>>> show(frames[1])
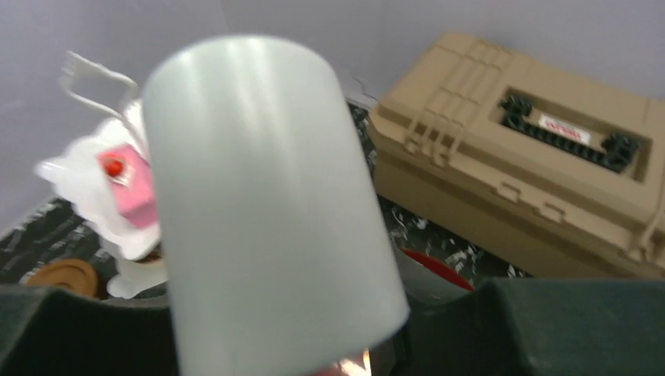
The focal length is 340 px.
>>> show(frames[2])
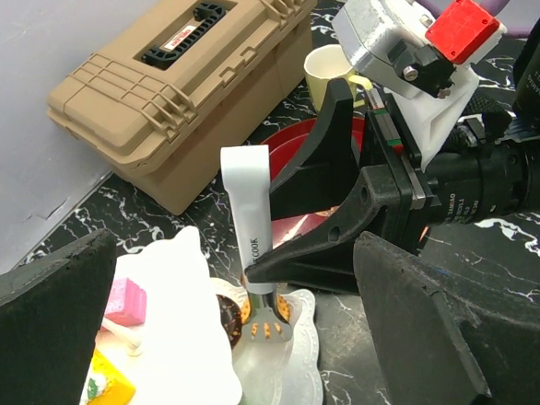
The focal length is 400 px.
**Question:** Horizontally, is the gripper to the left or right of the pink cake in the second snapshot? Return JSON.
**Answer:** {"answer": "right"}

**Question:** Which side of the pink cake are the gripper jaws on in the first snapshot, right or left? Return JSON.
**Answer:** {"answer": "right"}

